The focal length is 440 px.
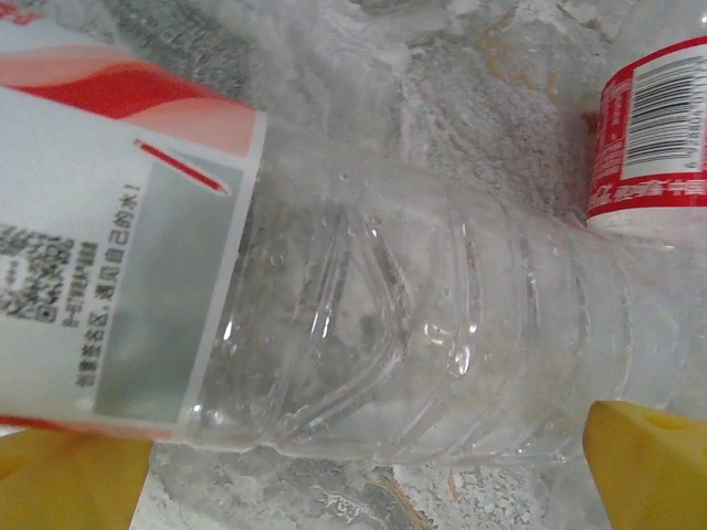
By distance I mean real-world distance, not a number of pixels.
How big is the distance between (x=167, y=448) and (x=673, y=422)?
122 millimetres

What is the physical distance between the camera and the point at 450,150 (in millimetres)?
144

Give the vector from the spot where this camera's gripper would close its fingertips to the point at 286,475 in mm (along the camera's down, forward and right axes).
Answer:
(29, 38, -23)

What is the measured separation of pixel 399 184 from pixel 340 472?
92mm

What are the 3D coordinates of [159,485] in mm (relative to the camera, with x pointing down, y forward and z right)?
(62, 122, -57)

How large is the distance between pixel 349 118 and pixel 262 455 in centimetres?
10.6

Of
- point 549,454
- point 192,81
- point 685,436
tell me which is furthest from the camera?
point 549,454

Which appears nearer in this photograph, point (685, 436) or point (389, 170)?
point (685, 436)

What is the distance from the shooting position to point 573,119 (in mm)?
158

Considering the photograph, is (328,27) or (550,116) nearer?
(328,27)

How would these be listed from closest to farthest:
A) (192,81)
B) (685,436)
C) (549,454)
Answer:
(685,436)
(192,81)
(549,454)

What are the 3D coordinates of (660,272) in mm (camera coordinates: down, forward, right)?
(3, 170, 119)

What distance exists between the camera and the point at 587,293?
0.155 metres

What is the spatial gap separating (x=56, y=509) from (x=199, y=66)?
0.110 meters

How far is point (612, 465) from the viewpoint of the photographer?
3.29 inches

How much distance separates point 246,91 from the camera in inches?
4.99

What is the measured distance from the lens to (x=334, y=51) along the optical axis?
133mm

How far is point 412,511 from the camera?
14.3cm

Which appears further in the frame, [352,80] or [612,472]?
[352,80]

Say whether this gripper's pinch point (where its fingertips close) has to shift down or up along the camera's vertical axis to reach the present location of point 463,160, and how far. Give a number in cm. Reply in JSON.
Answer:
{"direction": "up", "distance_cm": 7.0}

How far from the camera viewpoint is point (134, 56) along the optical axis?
0.119 m

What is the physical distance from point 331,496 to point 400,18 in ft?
0.506

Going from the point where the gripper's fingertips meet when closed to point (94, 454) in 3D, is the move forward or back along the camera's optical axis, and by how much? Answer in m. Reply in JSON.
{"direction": "back", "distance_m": 0.017}

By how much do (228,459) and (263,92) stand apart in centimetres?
10.9

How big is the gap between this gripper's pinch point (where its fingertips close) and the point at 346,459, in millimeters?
49

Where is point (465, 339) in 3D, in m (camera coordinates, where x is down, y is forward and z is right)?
(0.023, 0.136, 0.034)

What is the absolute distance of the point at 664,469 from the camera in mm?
70
